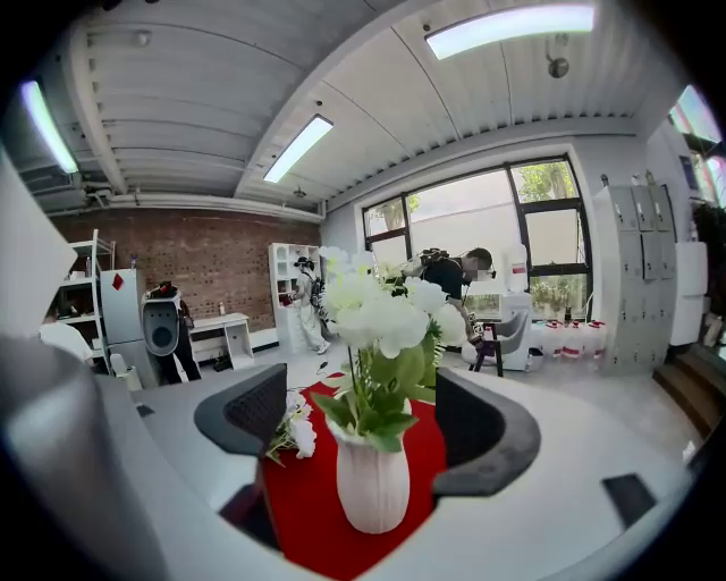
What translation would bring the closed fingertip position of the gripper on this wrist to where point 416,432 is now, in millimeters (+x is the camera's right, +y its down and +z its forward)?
(140, 299, 219)

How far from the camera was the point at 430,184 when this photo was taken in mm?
2492

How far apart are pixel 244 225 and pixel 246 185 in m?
0.709

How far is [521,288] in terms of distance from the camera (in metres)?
1.430

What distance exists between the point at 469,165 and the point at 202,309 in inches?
179.35

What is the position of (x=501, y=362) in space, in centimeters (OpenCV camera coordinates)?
(104.0, 56.8, 99.6)

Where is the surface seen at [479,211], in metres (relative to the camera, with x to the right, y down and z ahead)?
(1.758, -1.103, 2.145)

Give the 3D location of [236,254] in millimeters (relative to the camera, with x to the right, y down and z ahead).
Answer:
(-2175, -541, 2594)

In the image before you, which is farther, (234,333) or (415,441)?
(234,333)

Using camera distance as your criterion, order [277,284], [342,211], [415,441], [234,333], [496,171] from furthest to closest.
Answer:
1. [342,211]
2. [277,284]
3. [234,333]
4. [496,171]
5. [415,441]

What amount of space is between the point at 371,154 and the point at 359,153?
190 millimetres

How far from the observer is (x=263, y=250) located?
9.770 ft

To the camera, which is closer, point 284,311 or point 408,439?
point 408,439

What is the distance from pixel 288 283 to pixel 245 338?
49.15 inches

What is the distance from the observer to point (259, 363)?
7.489ft

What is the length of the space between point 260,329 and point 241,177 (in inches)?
100.28

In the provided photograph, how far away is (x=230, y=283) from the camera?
8.274 feet

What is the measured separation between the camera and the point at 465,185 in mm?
2196

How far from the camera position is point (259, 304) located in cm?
288.0

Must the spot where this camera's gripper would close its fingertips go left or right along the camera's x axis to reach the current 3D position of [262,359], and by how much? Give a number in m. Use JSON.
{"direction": "left", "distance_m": 1.598}

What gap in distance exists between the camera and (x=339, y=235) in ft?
11.742

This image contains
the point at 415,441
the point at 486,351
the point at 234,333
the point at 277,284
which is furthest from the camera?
the point at 277,284

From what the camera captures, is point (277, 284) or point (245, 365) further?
point (277, 284)

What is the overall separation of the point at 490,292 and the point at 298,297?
9.541 ft

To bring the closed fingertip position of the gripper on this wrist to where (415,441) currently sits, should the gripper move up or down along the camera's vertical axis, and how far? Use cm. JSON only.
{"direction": "down", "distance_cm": 30.2}

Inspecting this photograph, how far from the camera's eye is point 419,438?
0.307 m

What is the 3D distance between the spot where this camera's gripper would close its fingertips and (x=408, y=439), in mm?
382
